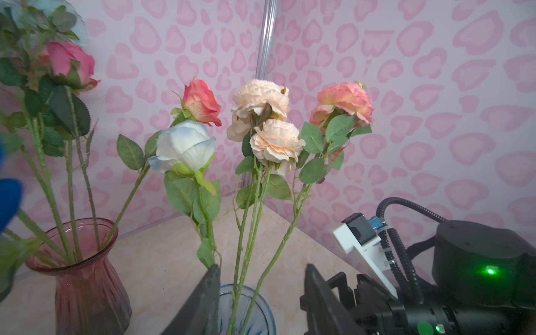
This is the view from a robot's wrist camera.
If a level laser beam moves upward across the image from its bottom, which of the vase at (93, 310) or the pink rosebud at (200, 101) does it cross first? the vase
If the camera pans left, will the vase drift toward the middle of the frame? yes
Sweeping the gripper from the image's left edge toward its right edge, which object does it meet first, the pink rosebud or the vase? the vase
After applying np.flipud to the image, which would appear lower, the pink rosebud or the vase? the pink rosebud
